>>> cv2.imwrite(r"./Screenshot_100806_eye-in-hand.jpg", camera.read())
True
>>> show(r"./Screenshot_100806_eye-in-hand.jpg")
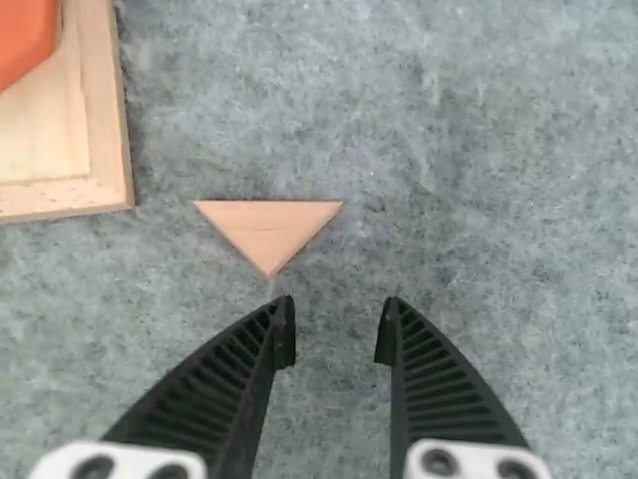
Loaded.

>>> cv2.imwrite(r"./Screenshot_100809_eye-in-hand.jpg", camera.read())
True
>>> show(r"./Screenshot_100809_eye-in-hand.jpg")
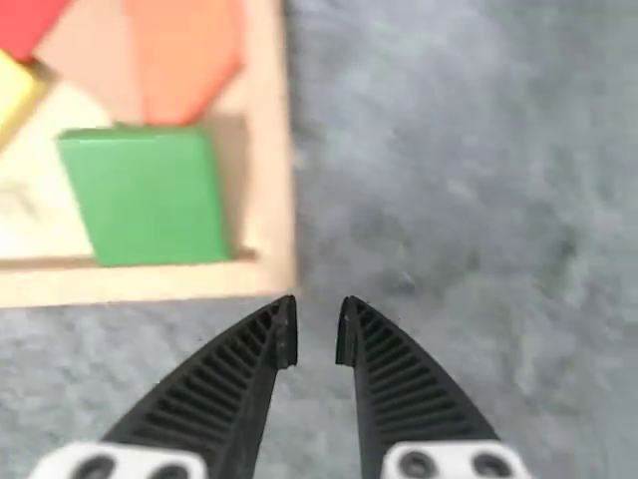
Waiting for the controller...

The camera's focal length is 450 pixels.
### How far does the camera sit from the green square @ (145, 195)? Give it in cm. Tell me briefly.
Its depth is about 11.9 cm.

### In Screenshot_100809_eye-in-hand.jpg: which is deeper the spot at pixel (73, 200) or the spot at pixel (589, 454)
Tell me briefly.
the spot at pixel (589, 454)

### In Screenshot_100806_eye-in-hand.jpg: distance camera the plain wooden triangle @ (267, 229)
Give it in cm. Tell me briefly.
Roughly 14.5 cm.

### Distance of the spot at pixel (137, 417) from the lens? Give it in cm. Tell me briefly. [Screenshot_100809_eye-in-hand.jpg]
About 8.3 cm from the camera.

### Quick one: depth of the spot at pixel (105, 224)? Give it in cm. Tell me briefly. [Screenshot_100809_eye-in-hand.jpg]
About 12.2 cm.

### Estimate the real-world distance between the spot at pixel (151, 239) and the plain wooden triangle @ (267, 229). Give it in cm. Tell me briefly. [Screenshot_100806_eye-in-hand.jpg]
Just about 3.9 cm.

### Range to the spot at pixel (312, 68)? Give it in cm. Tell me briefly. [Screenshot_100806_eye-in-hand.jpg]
Looks like 16.6 cm.

